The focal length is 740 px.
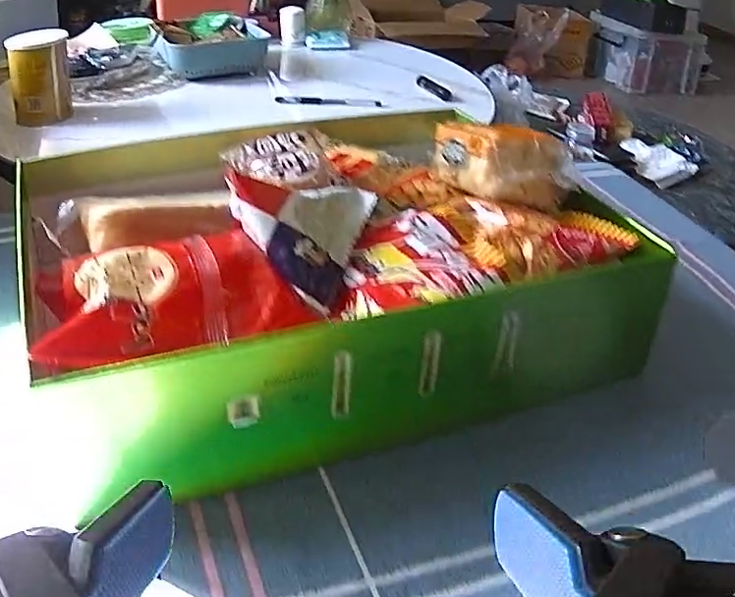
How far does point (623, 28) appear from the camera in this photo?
254.8cm

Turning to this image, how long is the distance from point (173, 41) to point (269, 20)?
29.9 cm

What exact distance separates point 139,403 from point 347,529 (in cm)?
8.7

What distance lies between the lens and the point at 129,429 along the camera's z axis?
0.234 meters

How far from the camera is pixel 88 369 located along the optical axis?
229 mm

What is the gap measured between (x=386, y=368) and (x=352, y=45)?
1.081m

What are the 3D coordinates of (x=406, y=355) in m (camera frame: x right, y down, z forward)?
(0.014, 0.021, 0.268)

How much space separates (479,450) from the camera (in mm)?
293

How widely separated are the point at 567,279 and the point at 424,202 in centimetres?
8.4

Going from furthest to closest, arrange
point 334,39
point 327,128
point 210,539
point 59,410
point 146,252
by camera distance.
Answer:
point 334,39 → point 327,128 → point 146,252 → point 210,539 → point 59,410

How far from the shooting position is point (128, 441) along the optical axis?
0.236 meters

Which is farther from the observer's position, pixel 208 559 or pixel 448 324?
pixel 448 324

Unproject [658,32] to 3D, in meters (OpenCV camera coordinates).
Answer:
(1.112, -1.011, 2.515)

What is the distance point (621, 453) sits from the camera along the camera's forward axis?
0.969ft

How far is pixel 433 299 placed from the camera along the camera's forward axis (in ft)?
0.861

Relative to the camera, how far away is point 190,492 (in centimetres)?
25.9

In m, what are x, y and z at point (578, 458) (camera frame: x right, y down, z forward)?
(0.088, 0.066, 0.292)

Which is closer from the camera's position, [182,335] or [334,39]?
[182,335]

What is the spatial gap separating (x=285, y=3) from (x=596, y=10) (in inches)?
79.28

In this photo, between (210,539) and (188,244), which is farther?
(188,244)

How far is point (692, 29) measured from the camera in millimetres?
2659

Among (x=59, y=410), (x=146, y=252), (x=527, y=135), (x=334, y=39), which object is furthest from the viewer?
(x=334, y=39)

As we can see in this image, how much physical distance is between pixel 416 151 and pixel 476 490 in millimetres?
247
